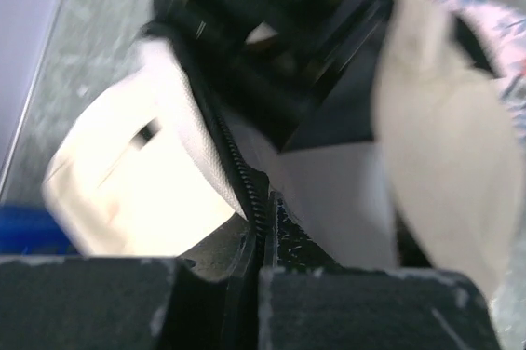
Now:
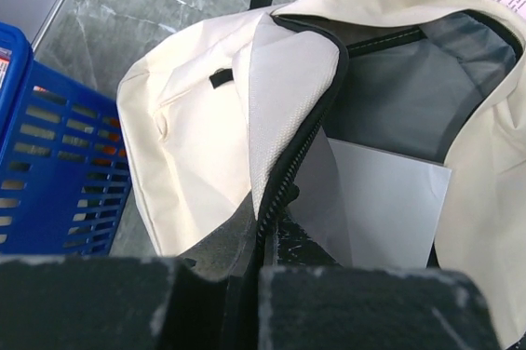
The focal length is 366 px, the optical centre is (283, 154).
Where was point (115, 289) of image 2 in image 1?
on the gripper
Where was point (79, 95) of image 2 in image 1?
[35, 239]
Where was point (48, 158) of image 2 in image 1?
hidden
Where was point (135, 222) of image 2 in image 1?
hidden
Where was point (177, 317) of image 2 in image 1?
on the gripper
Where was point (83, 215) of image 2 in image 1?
hidden
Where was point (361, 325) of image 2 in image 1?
on the gripper
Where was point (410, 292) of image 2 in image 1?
on the gripper
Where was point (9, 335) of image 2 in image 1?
on the gripper
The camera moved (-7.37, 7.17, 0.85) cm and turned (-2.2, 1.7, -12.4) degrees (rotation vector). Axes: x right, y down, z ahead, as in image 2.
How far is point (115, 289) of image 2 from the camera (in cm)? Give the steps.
Match in image 1: it moves with the camera, so can't triangulate
Depth by eye ≈ 3.3 cm
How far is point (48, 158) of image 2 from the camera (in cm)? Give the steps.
Match in image 1: hidden, so can't triangulate
Depth by eye ≈ 32.6 cm
